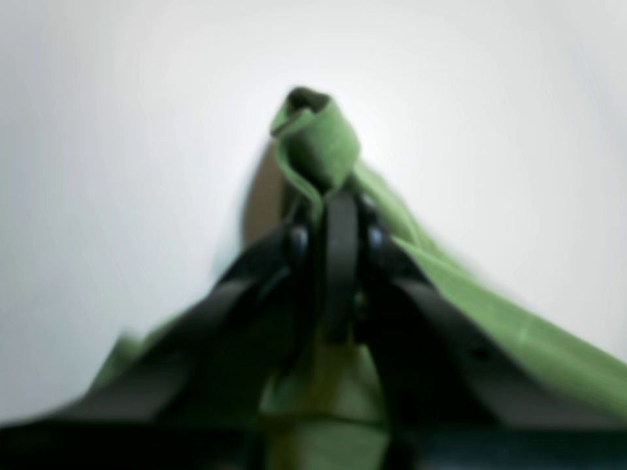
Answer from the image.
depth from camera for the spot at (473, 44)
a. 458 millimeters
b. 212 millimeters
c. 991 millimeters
b

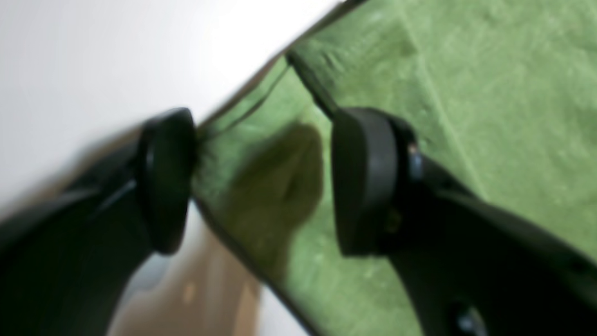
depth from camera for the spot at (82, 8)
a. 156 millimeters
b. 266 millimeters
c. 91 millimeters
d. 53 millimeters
c

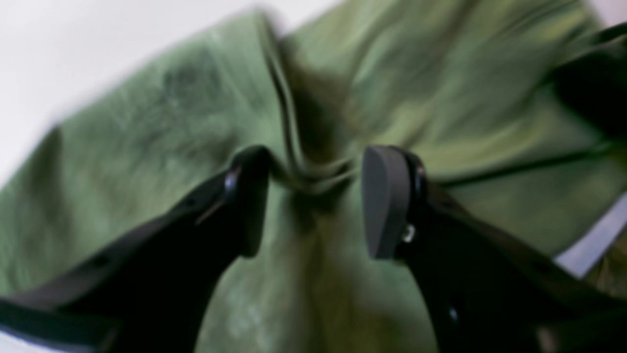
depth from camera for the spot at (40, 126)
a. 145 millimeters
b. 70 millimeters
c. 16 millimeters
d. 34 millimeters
a

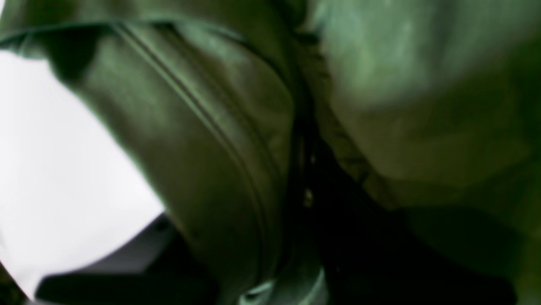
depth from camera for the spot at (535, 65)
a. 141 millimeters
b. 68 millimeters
b

